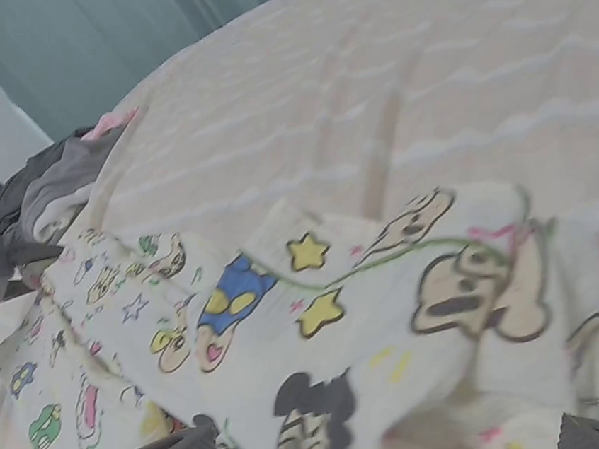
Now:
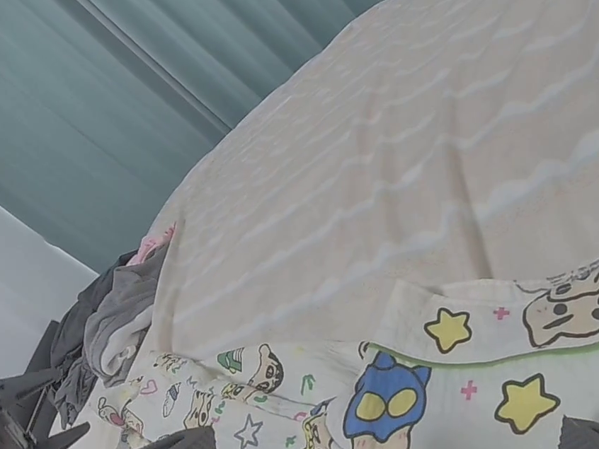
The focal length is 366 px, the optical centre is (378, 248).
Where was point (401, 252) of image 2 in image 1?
[312, 178]
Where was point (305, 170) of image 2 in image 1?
[267, 84]
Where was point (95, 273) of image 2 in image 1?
[49, 141]
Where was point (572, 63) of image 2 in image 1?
[535, 48]
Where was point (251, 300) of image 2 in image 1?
[179, 193]
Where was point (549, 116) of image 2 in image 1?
[490, 90]
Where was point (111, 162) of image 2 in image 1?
[94, 33]
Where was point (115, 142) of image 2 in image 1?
[103, 13]
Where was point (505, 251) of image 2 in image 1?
[396, 199]
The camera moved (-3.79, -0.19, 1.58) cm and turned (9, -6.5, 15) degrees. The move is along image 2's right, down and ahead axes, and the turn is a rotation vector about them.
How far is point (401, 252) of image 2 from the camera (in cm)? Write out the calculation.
Match in image 1: (312, 178)
Lens distortion: small
With the camera's turn undone = (312, 178) rotated by (-9, 6.5, -15) degrees = (346, 250)
Parallax in x = 346 - 401 = -55 px
Pixels from centre = 346 - 378 = -32 px
Depth = (focal length * move right - pixels from centre * move ahead) / parallax = (366 * (-3.79) - (-32) * 1.58) / (-55) = (-1387.14 - (-50.56)) / (-55) = -1336.58 / (-55) = 24.3 cm
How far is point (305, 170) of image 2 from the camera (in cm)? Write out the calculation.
Match in image 1: (267, 84)
Lens distortion: too large to triangulate
Depth by eye ≈ 46.6 cm
